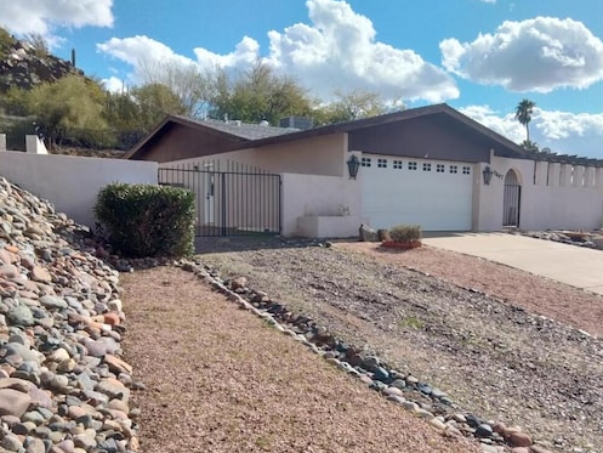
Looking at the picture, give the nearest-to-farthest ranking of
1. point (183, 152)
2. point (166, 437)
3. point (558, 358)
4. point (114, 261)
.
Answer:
point (166, 437) < point (558, 358) < point (114, 261) < point (183, 152)

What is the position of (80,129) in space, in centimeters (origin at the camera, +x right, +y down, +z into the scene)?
(-1370, -603, 3102)

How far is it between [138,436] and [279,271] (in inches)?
221

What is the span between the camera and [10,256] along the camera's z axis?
5550 mm

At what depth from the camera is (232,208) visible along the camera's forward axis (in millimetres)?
16753

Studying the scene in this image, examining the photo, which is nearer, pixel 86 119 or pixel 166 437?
pixel 166 437

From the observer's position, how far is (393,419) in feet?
12.9

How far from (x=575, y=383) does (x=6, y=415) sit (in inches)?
219

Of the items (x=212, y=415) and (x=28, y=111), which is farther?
(x=28, y=111)

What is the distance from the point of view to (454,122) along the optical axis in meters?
16.8

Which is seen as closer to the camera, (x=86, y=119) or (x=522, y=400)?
(x=522, y=400)

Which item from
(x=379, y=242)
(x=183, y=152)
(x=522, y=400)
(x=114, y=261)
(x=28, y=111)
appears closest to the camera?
(x=522, y=400)

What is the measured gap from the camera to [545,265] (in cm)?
1182

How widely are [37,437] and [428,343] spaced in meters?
4.60

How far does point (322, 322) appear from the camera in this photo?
6181mm

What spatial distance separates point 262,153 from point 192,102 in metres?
21.3

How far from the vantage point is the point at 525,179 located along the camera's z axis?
789 inches

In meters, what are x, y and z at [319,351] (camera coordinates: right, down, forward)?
(0.20, 1.36, 5.31)

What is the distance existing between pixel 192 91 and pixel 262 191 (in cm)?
2340

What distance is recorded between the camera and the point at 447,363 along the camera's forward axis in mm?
5566

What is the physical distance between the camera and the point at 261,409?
3.79m

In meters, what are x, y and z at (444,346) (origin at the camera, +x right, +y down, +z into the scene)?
(1.81, 1.52, 6.12)

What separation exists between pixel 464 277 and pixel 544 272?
2.65m
